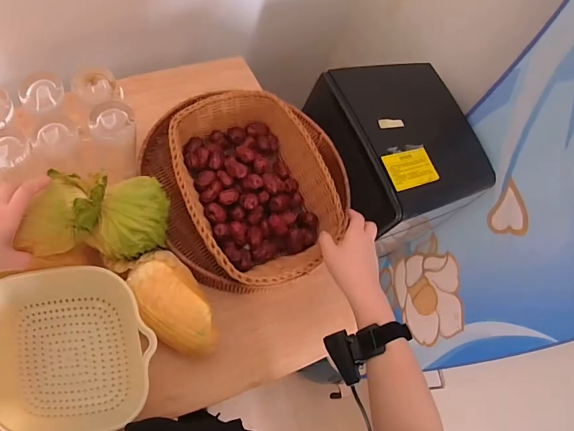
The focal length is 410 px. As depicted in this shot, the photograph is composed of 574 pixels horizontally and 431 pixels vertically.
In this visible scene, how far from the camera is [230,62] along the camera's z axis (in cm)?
79.9

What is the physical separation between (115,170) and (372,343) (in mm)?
404

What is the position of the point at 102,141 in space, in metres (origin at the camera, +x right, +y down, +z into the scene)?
(-0.238, -0.100, 0.486)

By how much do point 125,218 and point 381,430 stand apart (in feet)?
1.30

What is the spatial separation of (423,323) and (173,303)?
2.801 feet

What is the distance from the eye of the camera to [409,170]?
64.9 cm

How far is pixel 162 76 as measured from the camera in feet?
2.41

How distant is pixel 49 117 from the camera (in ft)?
1.53

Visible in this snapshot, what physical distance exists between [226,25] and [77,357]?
75.8 cm

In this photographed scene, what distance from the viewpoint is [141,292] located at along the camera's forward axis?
0.49m

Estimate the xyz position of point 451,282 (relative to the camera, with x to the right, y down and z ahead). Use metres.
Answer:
(0.439, 0.162, 0.987)

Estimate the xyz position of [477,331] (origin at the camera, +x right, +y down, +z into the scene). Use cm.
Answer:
(51.2, 27.9, 93.6)

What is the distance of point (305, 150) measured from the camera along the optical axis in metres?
0.66

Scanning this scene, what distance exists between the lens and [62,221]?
411mm

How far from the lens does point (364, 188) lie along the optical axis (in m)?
0.67

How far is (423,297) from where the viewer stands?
109.7cm

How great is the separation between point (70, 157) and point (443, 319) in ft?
3.23
